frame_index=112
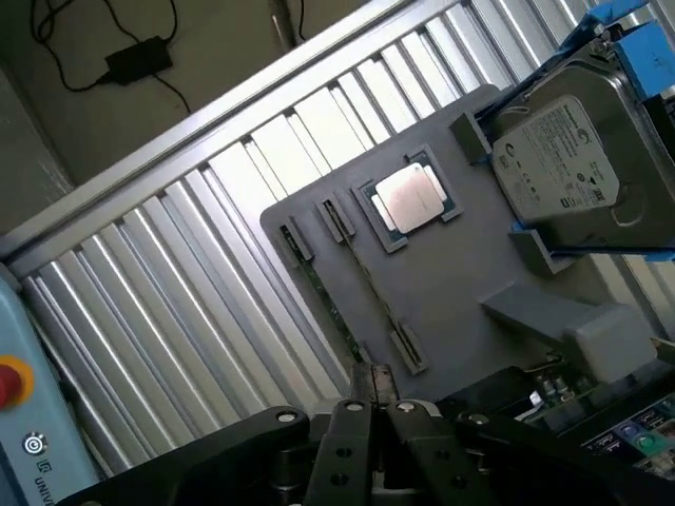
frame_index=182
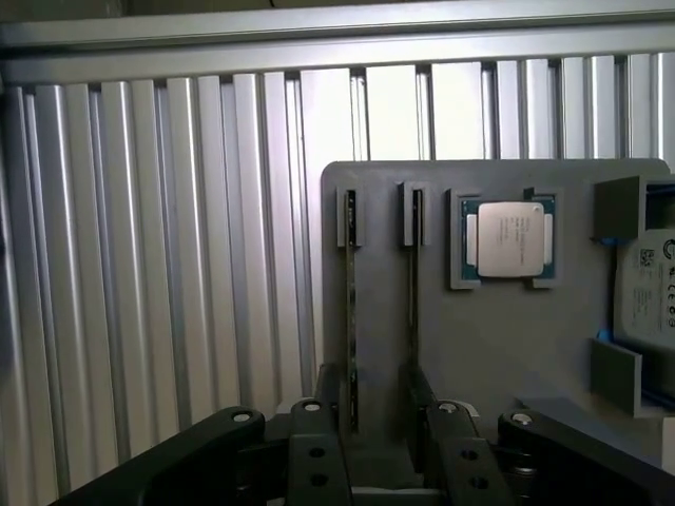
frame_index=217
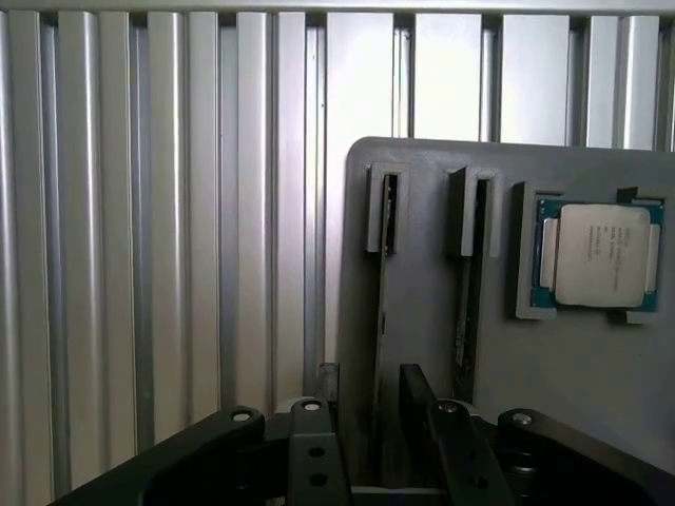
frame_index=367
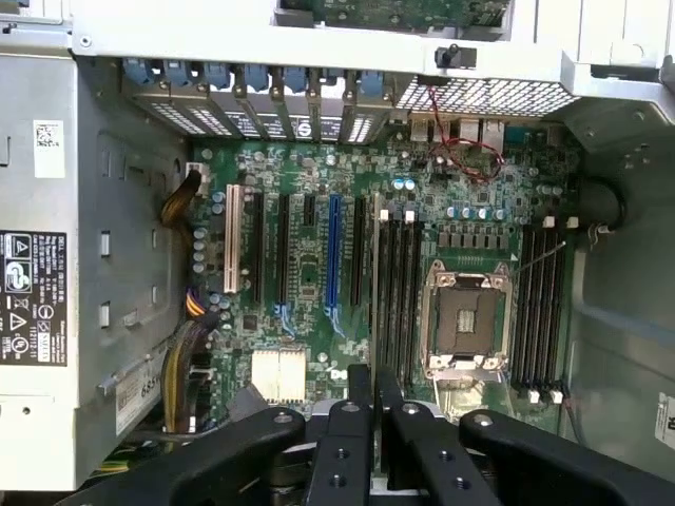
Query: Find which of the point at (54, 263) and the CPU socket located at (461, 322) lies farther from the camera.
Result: CPU socket located at (461, 322)
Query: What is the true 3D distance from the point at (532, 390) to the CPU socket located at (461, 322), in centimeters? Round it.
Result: 9
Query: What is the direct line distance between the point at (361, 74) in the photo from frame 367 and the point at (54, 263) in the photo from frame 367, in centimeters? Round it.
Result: 18
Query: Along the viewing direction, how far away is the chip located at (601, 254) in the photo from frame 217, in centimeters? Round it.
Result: 17
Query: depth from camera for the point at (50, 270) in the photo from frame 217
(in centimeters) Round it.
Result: 19
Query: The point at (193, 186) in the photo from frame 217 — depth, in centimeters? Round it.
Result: 19
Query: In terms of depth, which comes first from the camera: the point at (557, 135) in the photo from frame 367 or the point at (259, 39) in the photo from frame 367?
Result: point at (259, 39) in the photo from frame 367
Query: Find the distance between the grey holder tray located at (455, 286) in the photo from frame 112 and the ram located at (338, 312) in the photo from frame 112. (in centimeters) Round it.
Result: 9
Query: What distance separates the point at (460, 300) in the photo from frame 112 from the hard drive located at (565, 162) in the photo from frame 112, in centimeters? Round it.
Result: 13
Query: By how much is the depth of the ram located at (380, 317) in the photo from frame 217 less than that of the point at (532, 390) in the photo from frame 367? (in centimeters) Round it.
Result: 18
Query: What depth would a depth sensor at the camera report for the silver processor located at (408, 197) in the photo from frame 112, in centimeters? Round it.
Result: 30
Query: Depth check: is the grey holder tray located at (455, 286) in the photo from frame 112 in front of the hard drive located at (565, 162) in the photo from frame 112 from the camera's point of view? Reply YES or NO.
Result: NO.
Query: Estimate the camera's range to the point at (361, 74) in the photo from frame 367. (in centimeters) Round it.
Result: 21
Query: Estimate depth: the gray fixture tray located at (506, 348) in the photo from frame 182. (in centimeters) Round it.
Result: 25
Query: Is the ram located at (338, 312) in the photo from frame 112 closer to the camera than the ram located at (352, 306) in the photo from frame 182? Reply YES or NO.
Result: NO.
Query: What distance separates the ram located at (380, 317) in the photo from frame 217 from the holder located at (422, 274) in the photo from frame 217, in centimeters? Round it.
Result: 3
